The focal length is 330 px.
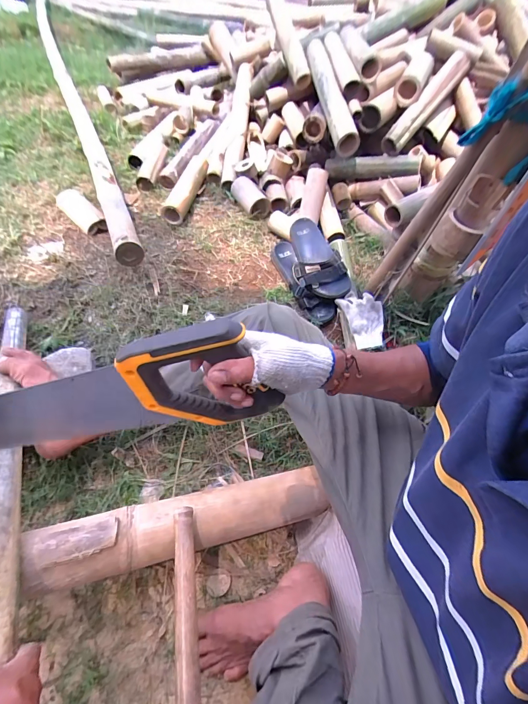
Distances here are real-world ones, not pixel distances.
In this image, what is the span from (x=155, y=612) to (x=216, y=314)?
0.629 metres

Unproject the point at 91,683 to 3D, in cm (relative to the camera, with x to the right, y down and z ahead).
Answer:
(-25.7, 49.5, 49.6)

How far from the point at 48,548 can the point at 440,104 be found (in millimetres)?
1466

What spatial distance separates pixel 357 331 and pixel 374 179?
594 mm

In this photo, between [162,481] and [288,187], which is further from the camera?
[288,187]

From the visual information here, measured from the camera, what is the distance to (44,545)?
0.454 metres

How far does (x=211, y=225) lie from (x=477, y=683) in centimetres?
110.0

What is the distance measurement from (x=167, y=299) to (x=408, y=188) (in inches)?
32.66

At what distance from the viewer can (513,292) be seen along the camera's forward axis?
257 mm

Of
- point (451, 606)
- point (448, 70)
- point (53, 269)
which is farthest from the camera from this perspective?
point (448, 70)

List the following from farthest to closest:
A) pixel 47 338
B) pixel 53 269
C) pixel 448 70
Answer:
pixel 448 70
pixel 53 269
pixel 47 338

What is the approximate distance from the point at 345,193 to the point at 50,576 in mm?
1170

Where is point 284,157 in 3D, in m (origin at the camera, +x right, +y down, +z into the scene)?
(0.072, -0.666, 1.136)

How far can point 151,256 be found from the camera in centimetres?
94.8

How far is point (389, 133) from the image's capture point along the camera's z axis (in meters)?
1.000

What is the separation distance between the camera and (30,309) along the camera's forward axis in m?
0.827

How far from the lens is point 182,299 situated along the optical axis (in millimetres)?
883

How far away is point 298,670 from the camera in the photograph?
0.417m

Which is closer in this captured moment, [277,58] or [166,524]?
[166,524]

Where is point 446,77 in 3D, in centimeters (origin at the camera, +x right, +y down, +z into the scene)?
(56.1, -84.4, 101.7)

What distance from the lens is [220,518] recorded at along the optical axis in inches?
21.19

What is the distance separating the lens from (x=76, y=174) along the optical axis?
3.885ft

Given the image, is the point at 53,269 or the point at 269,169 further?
the point at 269,169
